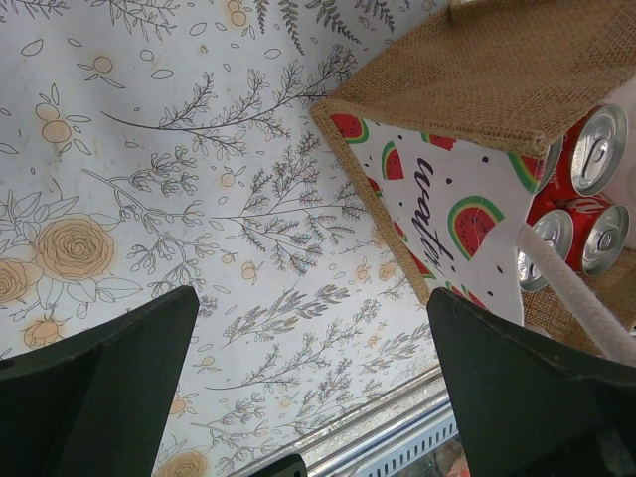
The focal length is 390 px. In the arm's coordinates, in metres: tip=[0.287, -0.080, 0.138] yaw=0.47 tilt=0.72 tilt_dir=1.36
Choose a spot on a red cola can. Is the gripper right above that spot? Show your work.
Red cola can: at (594, 143)
Spot straight below the gripper: (220, 215)
Offset right in the picture ≈ 0.189 m
Offset up in the picture ≈ 0.050 m
Picture right, in the arm's axes = (cos(yaw), sin(yaw)) = (cos(0.47), sin(0.47)) = (0.892, 0.453)
Picture up, in the arm's axes = (-sin(yaw), cos(yaw)) = (-0.453, 0.892)
Move = offset right × picture right + offset up × picture up = 0.189 × (0.892, 0.453) + 0.050 × (-0.453, 0.892) = (0.146, 0.130) m
Goal = tip + move = (0.287, -0.080) + (0.146, 0.130) = (0.433, 0.050) m
Length of the move = √(0.146² + 0.130²) = 0.195 m
Lined up (within 0.02 m)? 0.195 ≥ 0.02, so no
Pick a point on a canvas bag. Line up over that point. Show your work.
Canvas bag: at (495, 75)
Spot straight below the gripper: (220, 215)
Offset right in the picture ≈ 0.132 m
Offset up in the picture ≈ 0.085 m
Picture right, in the arm's axes = (cos(yaw), sin(yaw)) = (cos(0.47), sin(0.47)) = (0.892, 0.453)
Picture up, in the arm's axes = (-sin(yaw), cos(yaw)) = (-0.453, 0.892)
Move = offset right × picture right + offset up × picture up = 0.132 × (0.892, 0.453) + 0.085 × (-0.453, 0.892) = (0.079, 0.136) m
Goal = tip + move = (0.287, -0.080) + (0.079, 0.136) = (0.366, 0.056) m
Length of the move = √(0.079² + 0.136²) = 0.157 m
Lined up already (within 0.02 m)? 0.157 ≥ 0.02, so no
